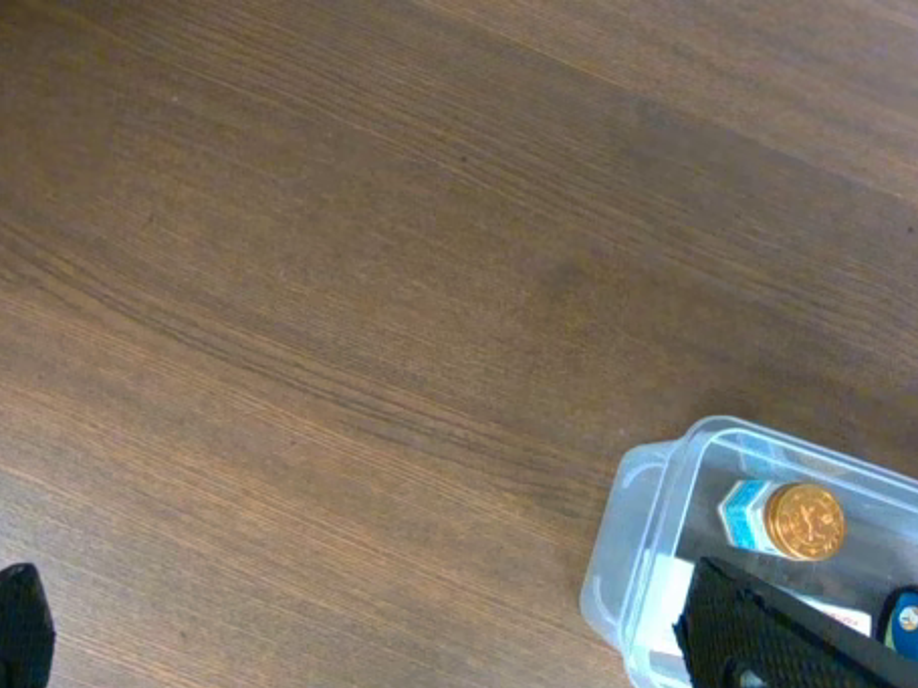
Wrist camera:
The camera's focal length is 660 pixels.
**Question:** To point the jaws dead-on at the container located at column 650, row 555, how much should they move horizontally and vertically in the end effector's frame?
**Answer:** 12.6 cm to the right, 13.6 cm down

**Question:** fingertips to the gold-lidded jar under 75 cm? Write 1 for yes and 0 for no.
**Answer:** 1

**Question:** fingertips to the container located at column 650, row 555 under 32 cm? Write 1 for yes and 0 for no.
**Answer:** 1

